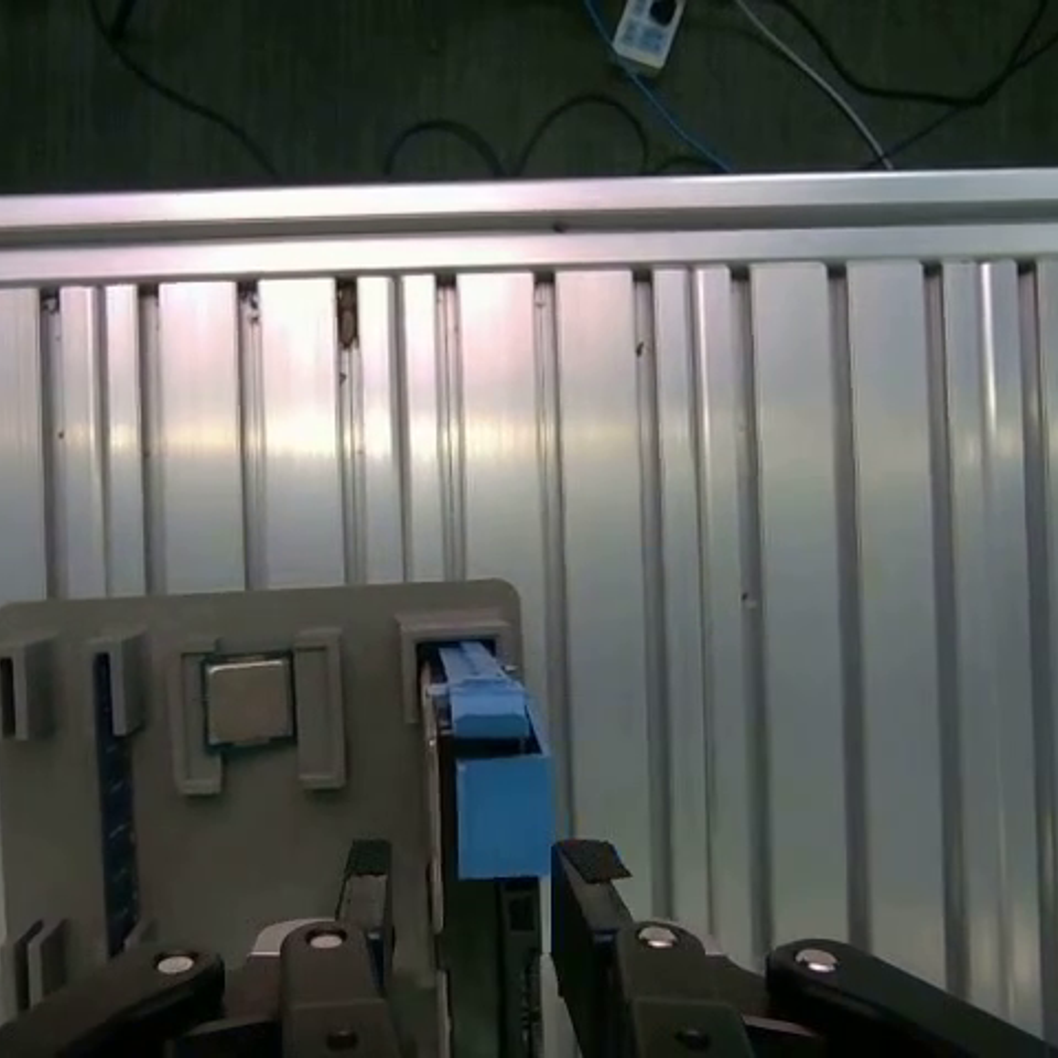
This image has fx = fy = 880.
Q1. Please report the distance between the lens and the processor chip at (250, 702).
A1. It's roughly 0.331 meters from the lens.

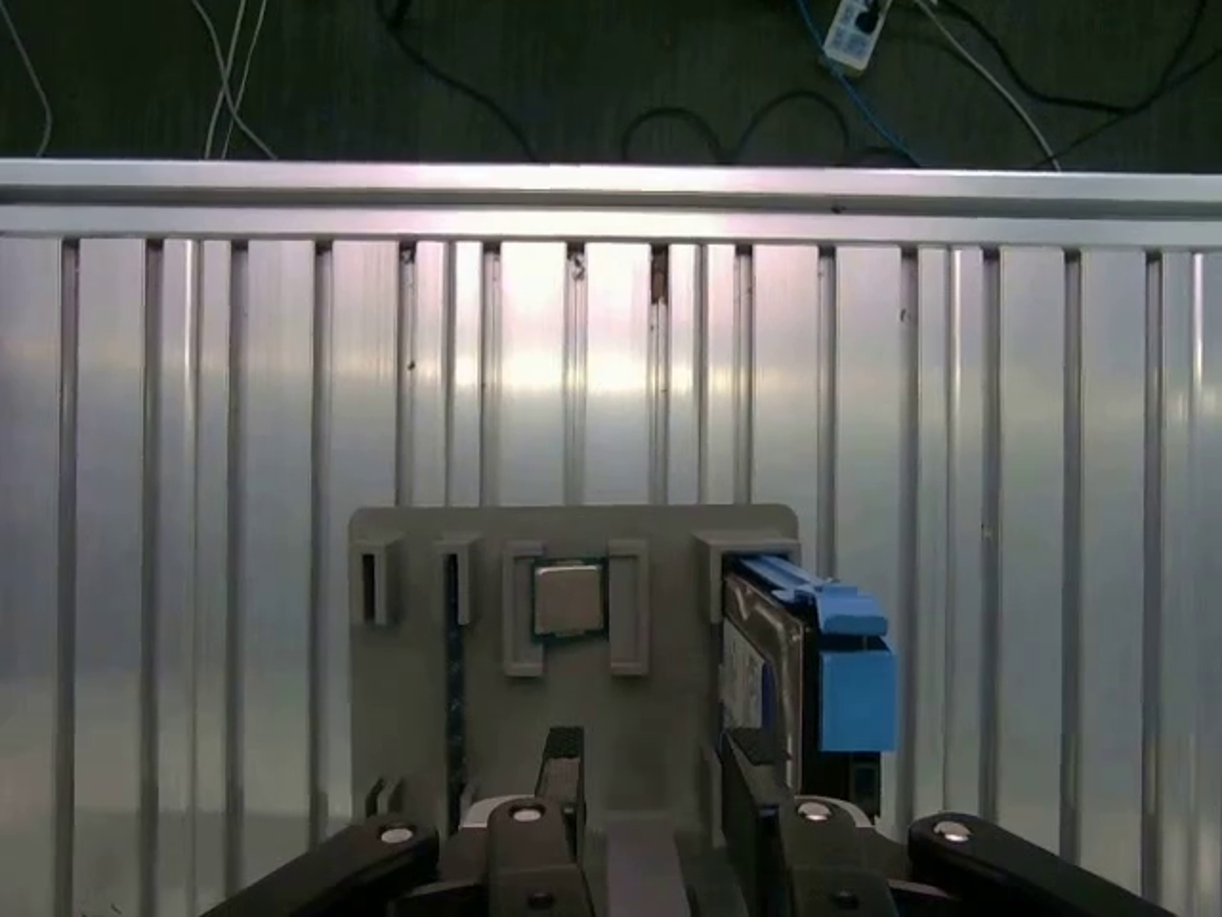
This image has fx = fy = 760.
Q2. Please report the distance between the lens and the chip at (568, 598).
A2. It's roughly 0.340 meters from the lens.

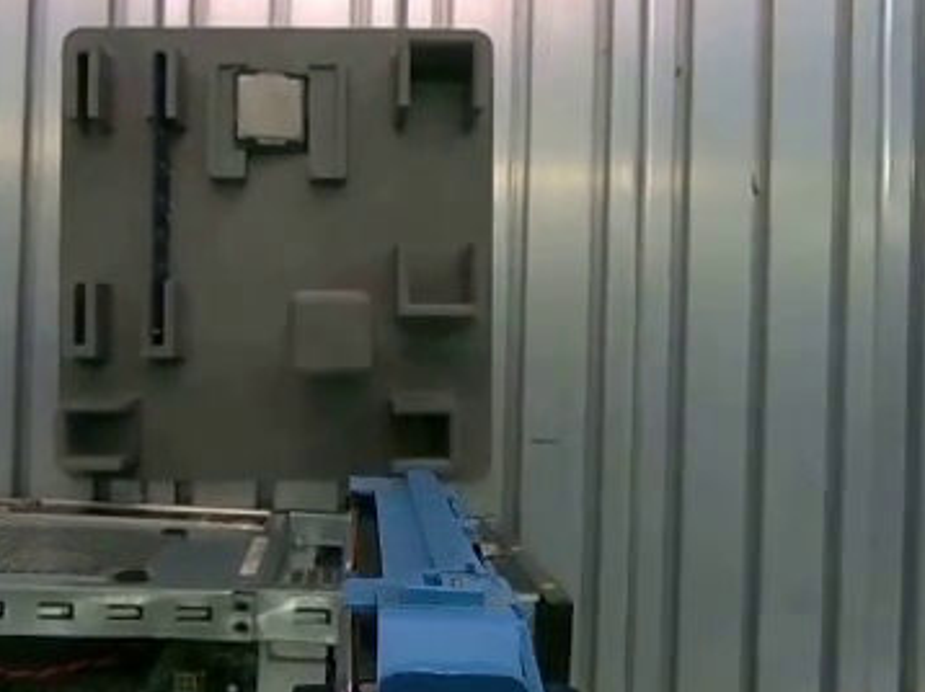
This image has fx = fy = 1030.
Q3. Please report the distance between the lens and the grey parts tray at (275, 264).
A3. It's roughly 0.491 meters from the lens.

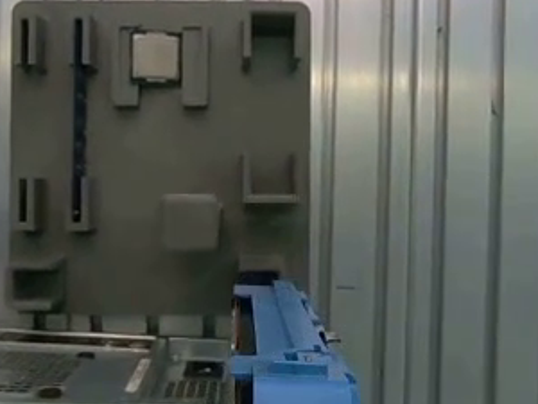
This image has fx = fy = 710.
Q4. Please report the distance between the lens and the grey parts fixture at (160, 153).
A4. It's roughly 0.491 meters from the lens.

